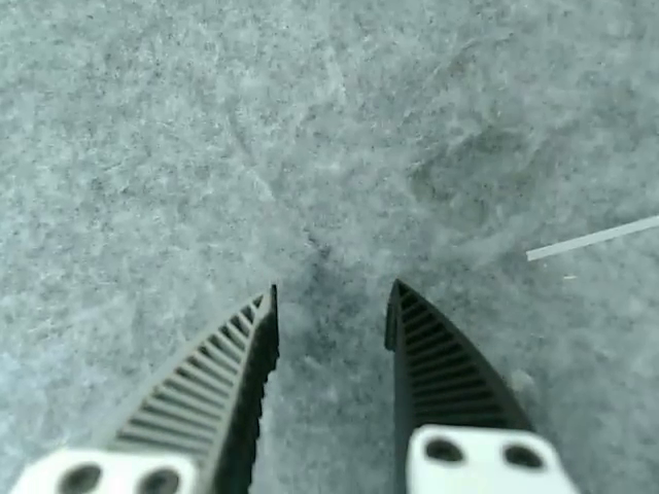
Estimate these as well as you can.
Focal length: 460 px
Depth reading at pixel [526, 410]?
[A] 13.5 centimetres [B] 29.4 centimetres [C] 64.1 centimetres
[A]

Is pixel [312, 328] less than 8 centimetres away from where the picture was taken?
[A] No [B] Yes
[A]

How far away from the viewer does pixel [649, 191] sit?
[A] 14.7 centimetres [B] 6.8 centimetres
[A]

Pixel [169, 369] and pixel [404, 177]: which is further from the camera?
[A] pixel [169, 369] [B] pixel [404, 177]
[B]

